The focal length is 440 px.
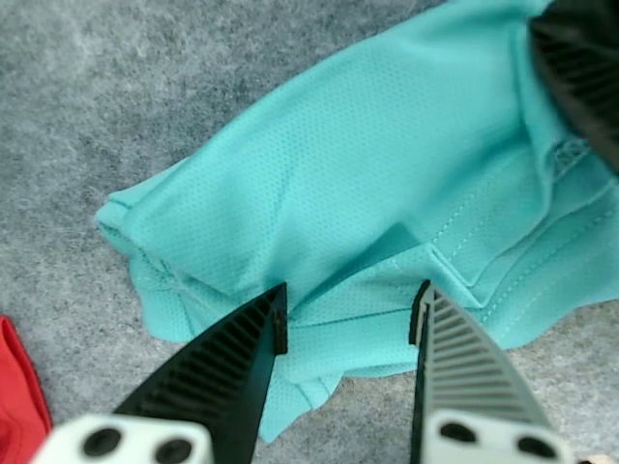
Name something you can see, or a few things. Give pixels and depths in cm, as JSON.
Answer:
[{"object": "teal shirt", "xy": [388, 163], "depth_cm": 12.2}]

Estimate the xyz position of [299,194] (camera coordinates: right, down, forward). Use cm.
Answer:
(-0.3, -1.1, 12.2)

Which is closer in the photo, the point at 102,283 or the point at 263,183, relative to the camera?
the point at 263,183

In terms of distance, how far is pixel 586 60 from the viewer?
9.8 cm

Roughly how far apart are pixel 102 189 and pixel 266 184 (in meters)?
0.06

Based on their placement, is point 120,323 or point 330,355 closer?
point 330,355

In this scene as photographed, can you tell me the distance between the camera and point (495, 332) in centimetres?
14.1

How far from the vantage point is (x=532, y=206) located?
129 mm

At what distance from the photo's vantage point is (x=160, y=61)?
0.426 feet

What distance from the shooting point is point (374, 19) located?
124 millimetres

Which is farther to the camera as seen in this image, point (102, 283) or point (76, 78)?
point (102, 283)

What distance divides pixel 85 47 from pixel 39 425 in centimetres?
15.2

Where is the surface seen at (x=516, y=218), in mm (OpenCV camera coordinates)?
(62, -4, 130)

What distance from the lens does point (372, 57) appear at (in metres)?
0.12

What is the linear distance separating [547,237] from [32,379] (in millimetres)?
197

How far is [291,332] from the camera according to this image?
14.0 centimetres

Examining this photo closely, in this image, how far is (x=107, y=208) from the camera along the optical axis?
131 mm
